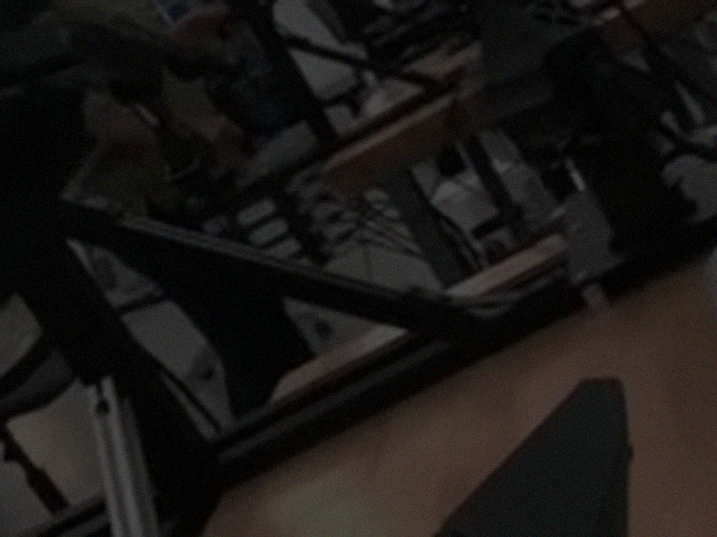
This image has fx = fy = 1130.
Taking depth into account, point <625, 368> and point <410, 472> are 13.7cm apart.
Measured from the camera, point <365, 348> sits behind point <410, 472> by 24.6cm.
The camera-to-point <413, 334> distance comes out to 78.6cm.
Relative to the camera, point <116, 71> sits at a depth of 50.5cm.
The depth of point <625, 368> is 60.5cm.
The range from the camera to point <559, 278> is 73.0cm.
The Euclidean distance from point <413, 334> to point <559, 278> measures 11.4cm.
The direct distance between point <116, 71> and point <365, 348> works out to 43.0cm.
